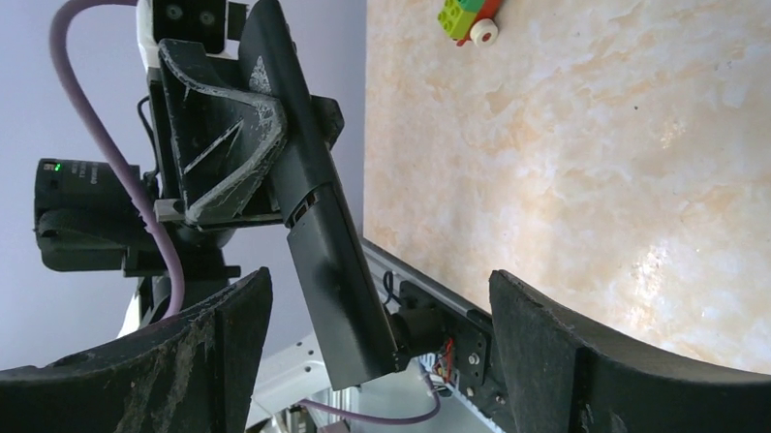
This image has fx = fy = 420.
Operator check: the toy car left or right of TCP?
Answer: Right.
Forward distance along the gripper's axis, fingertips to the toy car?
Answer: 350 mm.
